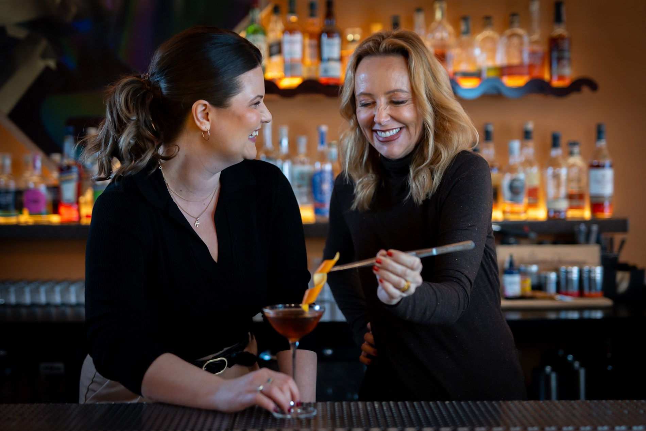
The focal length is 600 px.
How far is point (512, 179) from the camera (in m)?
2.678
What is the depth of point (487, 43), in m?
2.730
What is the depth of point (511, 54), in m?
2.680
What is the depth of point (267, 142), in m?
2.773
